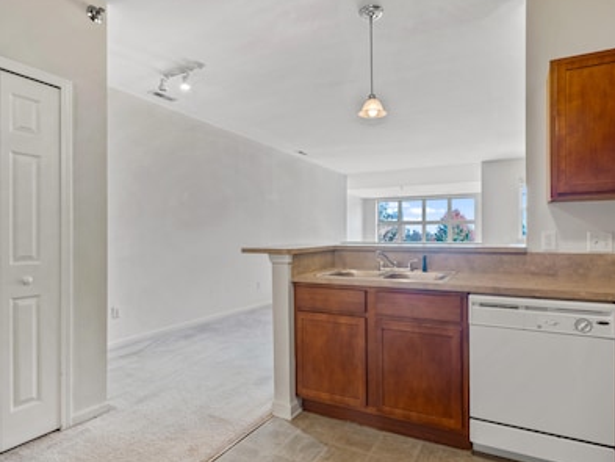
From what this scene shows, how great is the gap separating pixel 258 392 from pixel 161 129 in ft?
10.5

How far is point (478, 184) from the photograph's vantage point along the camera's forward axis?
8.74 metres

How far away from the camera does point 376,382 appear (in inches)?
85.7

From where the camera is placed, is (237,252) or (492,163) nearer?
(237,252)

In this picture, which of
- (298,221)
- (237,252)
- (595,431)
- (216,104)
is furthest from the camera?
(298,221)

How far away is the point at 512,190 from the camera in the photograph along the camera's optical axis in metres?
7.38

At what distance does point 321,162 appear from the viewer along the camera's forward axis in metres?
7.90

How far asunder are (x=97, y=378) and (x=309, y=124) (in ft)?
12.9

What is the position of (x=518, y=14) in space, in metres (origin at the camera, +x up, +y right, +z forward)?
(1.47, 1.45, 2.67)

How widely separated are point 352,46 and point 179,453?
10.1 feet

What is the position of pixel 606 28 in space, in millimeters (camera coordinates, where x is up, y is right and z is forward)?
(1139, 1702, 2193)

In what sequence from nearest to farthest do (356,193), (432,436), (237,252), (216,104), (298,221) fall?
1. (432,436)
2. (216,104)
3. (237,252)
4. (298,221)
5. (356,193)

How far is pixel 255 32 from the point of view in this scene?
296cm

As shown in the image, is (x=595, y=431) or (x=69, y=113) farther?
(x=69, y=113)

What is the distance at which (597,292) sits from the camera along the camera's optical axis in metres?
1.65

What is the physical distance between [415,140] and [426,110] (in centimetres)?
138

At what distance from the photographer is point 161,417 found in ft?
8.09

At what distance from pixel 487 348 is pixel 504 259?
28.4 inches

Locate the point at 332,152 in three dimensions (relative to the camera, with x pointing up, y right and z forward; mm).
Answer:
(1382, 472, 7007)

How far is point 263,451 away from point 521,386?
1377 millimetres

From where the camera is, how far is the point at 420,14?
8.83ft

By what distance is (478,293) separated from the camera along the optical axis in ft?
6.20

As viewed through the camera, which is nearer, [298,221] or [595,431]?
[595,431]
